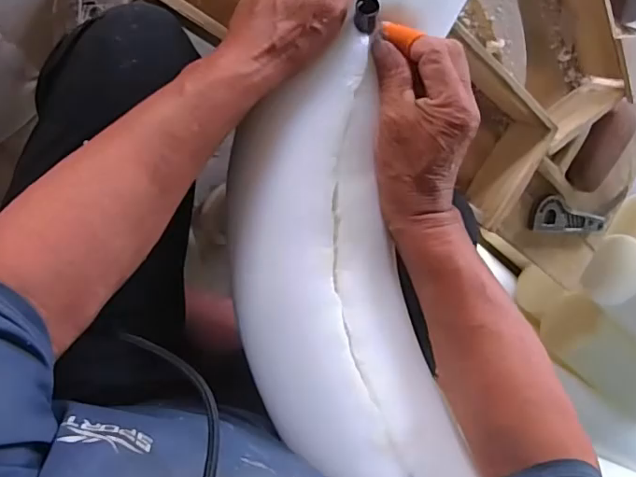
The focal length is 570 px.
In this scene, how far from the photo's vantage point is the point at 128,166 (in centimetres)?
31.4

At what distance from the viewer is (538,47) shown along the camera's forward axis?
670 mm

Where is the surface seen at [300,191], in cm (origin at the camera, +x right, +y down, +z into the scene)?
(-1.2, -3.2, 38.6)

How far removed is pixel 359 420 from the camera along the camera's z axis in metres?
0.385

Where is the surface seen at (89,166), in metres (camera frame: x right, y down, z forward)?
(-0.132, -0.042, 0.311)

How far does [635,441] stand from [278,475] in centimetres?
122.8

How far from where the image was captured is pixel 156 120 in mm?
325

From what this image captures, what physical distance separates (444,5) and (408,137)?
5.09 inches

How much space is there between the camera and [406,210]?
1.282 feet

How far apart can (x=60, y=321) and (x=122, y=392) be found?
8.5cm

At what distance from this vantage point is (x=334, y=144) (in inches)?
15.14

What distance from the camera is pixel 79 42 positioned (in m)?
0.370

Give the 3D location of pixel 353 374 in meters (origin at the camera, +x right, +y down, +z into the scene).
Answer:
(0.024, 0.094, 0.387)

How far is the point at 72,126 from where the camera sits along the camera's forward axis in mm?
363

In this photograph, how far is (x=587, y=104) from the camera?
662 mm

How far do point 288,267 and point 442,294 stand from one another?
108mm
